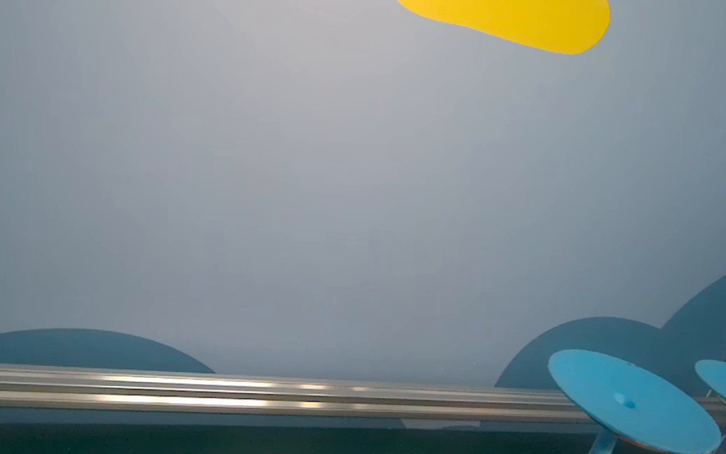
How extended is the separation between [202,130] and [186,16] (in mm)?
94

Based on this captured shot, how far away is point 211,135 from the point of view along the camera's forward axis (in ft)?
1.455

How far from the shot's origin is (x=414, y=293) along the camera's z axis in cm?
59.4

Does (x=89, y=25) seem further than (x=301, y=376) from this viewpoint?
No

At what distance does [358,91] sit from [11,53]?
31.3cm

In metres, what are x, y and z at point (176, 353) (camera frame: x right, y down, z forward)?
(-0.216, 0.137, 0.509)

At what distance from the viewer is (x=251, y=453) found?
1.700ft

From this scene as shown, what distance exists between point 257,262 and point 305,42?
216 mm

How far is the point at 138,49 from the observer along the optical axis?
1.303 feet

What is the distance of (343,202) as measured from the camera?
0.517 meters

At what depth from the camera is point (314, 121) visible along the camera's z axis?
47.5 cm

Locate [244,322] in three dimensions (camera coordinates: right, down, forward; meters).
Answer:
(-0.140, 0.104, 0.525)

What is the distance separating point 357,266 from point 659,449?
0.356 metres

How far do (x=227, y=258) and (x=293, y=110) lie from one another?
161 mm

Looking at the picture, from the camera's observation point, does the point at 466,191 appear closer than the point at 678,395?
No

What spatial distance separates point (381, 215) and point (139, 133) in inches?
10.53

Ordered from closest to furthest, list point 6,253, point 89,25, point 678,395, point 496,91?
point 678,395
point 89,25
point 6,253
point 496,91

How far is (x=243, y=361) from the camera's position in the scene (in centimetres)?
54.2

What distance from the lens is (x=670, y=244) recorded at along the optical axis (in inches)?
27.89

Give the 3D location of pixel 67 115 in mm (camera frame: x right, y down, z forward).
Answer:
(-268, -93, 393)

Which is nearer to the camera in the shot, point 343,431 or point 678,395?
point 678,395

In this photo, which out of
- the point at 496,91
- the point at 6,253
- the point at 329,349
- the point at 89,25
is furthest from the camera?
the point at 329,349

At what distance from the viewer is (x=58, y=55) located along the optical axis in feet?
1.235
